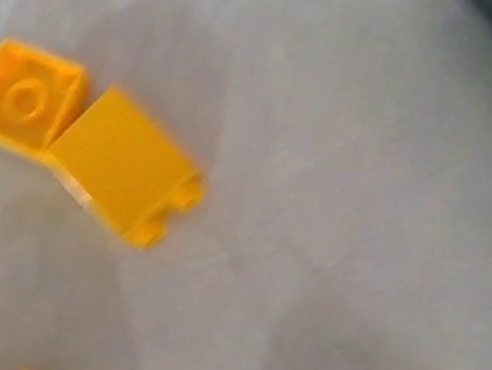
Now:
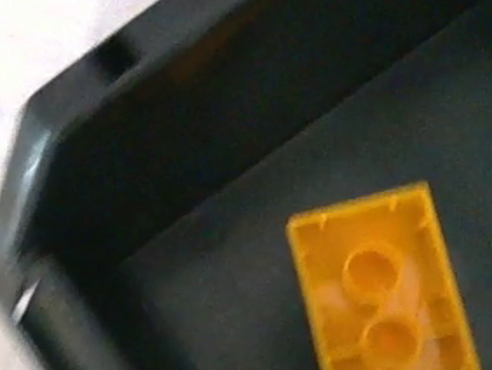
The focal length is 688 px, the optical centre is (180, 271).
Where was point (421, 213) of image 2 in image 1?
out of view
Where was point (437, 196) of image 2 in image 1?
out of view
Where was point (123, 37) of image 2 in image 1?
out of view
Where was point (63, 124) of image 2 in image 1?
out of view
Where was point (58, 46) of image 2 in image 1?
out of view
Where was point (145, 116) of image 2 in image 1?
out of view
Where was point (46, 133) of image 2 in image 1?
out of view
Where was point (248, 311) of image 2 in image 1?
out of view
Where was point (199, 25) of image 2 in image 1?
out of view
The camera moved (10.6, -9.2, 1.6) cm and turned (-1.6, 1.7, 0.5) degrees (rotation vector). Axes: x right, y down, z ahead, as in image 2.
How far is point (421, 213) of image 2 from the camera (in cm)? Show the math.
In image 1: out of view, so can't triangulate
Estimated depth: about 15.3 cm
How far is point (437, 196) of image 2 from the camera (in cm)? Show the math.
In image 1: out of view, so can't triangulate
Estimated depth: about 17.4 cm
